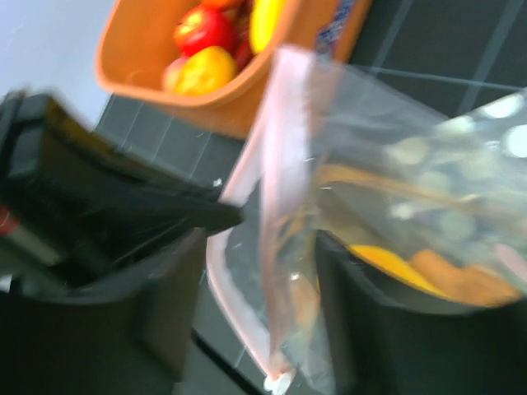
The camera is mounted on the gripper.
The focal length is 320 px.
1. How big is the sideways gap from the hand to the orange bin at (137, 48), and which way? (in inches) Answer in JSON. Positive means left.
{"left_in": 6.6}
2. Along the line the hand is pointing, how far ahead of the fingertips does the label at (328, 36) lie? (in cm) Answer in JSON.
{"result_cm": 24.5}
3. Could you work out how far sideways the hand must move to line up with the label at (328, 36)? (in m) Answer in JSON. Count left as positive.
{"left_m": -0.065}
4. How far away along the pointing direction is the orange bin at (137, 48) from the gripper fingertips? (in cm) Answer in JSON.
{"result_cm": 34.0}
